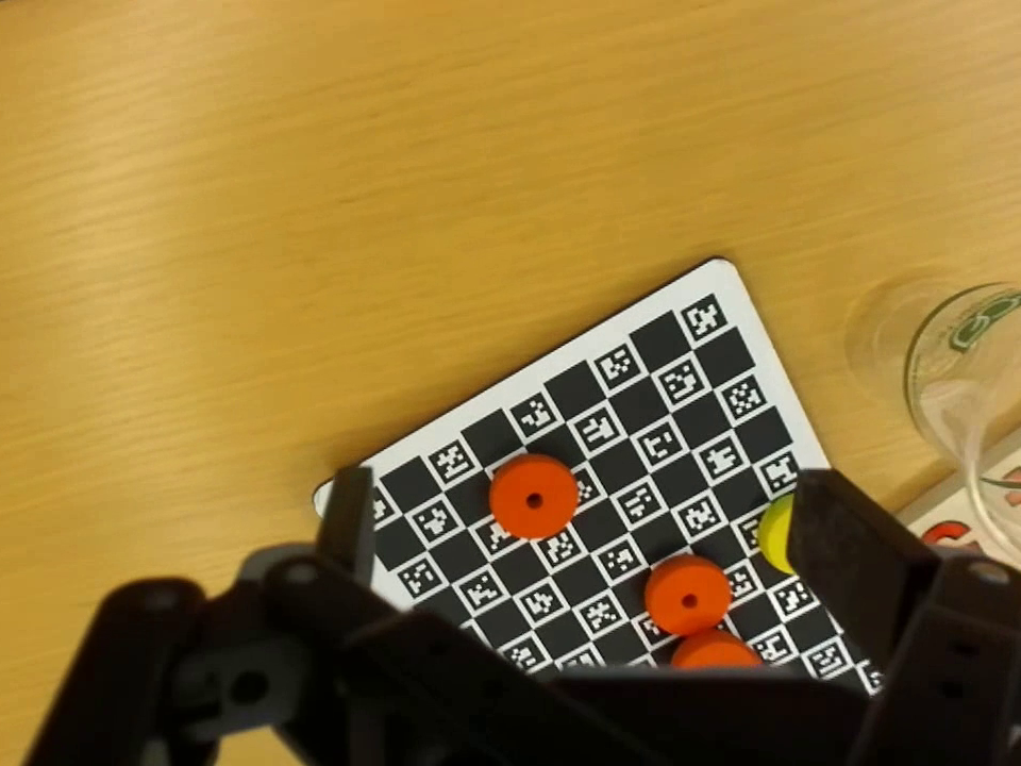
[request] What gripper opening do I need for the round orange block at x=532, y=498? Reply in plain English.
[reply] Probably around 0.037m.
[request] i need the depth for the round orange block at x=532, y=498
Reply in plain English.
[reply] It's 0.335m away.
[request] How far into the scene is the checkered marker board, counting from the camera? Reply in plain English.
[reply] The checkered marker board sits about 0.328m away.
